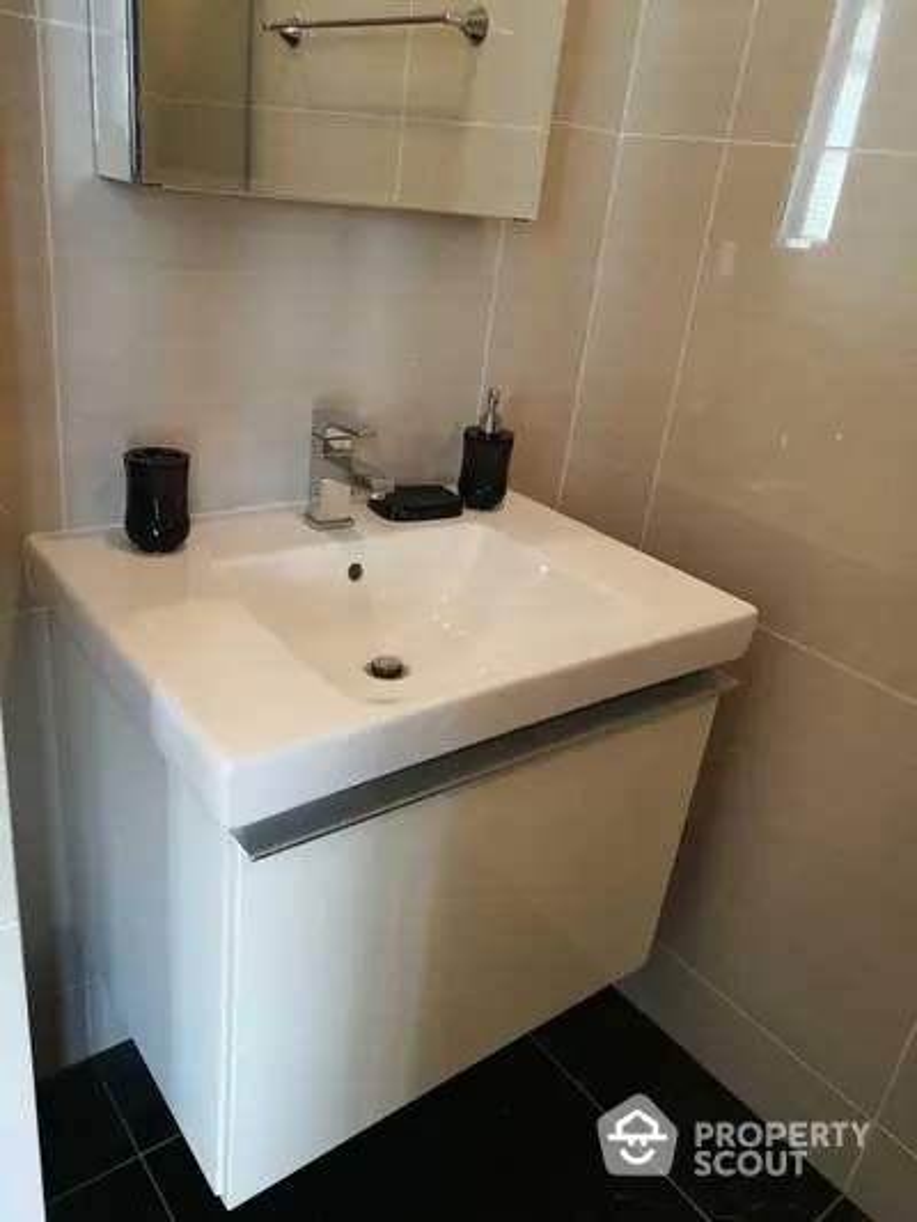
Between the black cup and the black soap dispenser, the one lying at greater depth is the black soap dispenser.
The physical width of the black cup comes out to 6 centimetres.
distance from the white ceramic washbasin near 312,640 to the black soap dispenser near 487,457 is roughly 32 centimetres
